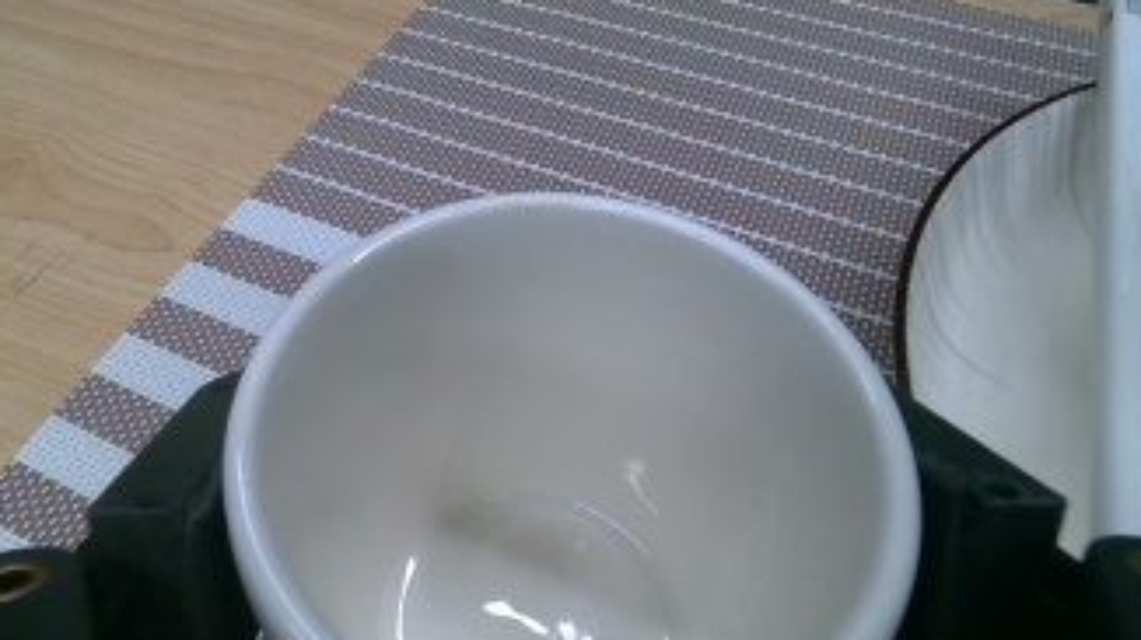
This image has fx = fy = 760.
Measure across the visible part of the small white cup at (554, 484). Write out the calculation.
True size ≈ 6.4 cm
Edges: (225, 484), (915, 484)
Size in the image = 915 − 225 = 690 px
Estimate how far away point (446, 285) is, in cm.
9.3
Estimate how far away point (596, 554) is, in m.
0.11
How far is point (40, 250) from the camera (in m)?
0.18
